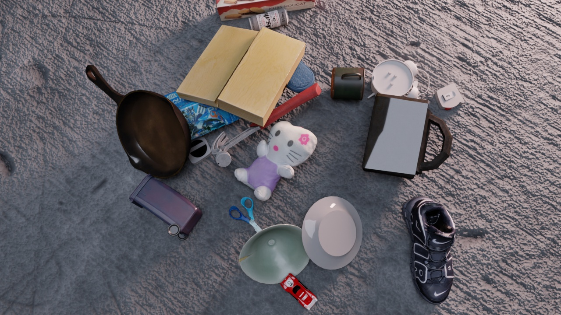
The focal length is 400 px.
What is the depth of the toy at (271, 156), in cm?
100.7
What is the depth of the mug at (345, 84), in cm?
103.2
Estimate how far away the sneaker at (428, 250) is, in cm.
90.9
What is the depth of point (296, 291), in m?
0.947
